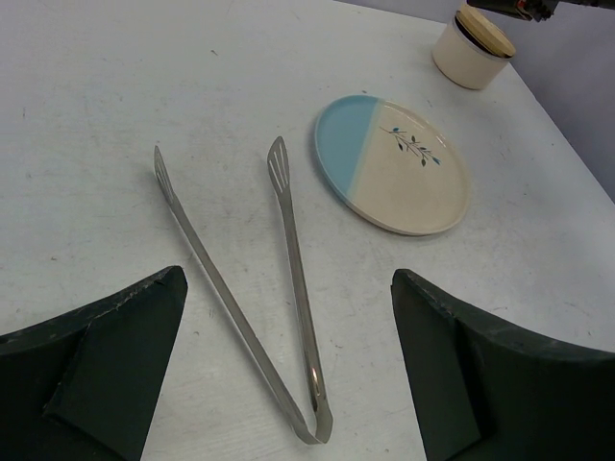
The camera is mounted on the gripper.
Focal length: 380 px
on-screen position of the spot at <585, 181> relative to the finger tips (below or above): Above
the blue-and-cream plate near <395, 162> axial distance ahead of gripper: 27.6cm
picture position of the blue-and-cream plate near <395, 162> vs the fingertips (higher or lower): Higher
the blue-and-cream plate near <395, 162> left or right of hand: Right
